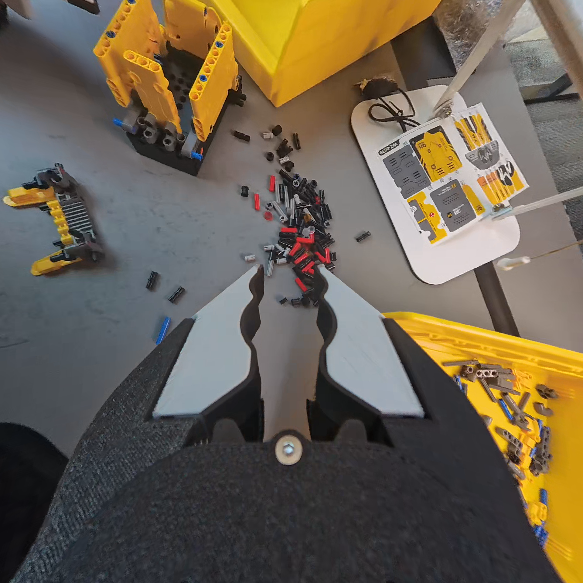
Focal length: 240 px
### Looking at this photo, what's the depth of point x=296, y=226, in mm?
250 mm.

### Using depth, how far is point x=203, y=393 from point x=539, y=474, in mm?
401 mm.

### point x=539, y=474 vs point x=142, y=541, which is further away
Point x=539, y=474.

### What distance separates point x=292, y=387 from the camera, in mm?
233 mm.

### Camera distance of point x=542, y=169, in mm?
332 mm.

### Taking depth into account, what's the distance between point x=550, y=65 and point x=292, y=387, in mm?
2334 mm.

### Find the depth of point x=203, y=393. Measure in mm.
67 mm.

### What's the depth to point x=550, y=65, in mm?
1397 mm.

